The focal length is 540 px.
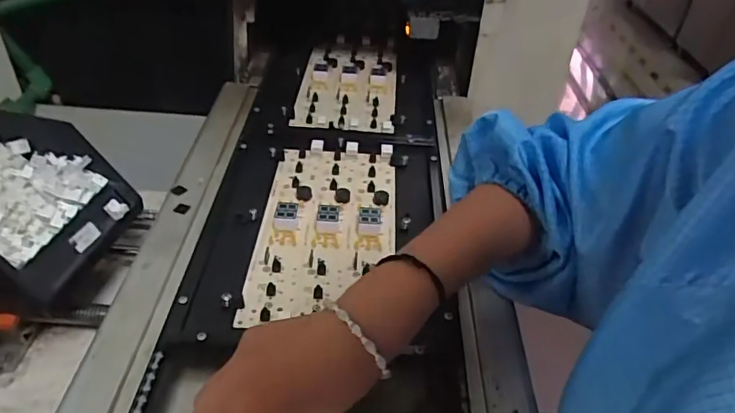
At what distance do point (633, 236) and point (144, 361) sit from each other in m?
0.361

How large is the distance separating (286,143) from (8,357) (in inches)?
13.81

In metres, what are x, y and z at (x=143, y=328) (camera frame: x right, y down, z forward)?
(-0.176, 0.096, 0.422)

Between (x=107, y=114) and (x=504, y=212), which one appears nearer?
(x=504, y=212)

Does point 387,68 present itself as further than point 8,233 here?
Yes

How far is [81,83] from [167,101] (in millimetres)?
127

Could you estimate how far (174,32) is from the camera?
75.7cm

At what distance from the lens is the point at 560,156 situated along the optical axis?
381 millimetres

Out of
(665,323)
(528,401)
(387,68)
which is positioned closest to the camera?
(665,323)

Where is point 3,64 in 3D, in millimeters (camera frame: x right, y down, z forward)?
(-511, -200, 755)

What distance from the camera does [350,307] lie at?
1.090 feet

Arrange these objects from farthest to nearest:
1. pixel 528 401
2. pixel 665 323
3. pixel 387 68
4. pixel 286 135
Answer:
pixel 387 68
pixel 286 135
pixel 528 401
pixel 665 323

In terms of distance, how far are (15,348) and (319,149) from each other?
366mm

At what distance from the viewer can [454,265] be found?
0.383 m

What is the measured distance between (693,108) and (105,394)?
0.412 meters

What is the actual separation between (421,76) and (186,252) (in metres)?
0.451

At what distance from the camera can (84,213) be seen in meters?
0.509

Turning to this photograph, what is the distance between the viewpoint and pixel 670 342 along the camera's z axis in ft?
0.939

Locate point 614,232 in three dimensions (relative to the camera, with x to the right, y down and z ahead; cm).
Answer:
(16.1, 1.7, 35.0)

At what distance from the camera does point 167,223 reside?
1.660 ft

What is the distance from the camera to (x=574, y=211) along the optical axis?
0.372 m

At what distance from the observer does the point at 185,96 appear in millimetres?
865

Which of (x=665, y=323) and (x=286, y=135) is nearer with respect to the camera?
(x=665, y=323)
